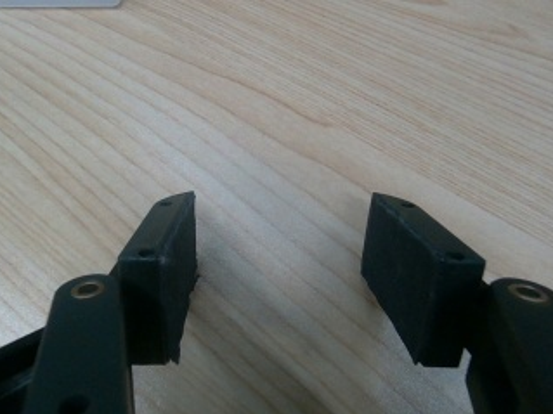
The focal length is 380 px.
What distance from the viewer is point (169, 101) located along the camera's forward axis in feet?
0.451

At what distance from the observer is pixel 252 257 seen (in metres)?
0.110

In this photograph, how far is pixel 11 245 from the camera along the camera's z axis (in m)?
0.106

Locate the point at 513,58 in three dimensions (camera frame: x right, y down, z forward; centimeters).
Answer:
(9.6, -6.1, 16.1)

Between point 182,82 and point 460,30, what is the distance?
0.120 meters

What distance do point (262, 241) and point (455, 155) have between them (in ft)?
0.241

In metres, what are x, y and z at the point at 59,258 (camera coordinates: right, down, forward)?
(-0.063, 0.015, 0.105)

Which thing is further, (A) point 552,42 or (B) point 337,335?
(A) point 552,42

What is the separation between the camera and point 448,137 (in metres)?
0.137

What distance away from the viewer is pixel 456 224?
0.120 m

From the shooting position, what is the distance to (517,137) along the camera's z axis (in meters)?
0.139

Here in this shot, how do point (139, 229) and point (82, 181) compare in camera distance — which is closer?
point (139, 229)

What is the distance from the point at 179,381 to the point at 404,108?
0.389ft

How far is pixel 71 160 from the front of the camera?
12.2cm

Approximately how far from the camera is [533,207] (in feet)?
0.411

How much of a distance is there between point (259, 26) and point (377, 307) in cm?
12.4

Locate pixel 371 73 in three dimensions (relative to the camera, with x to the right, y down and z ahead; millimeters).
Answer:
(37, -52, 151)

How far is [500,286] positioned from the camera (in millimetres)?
67

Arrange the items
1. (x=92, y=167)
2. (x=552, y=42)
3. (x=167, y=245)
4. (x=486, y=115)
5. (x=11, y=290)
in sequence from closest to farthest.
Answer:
(x=167, y=245) < (x=11, y=290) < (x=92, y=167) < (x=486, y=115) < (x=552, y=42)

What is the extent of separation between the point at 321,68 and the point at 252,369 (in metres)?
0.114

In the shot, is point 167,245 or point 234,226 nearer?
point 167,245

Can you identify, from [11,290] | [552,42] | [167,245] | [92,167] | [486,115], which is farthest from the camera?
[552,42]
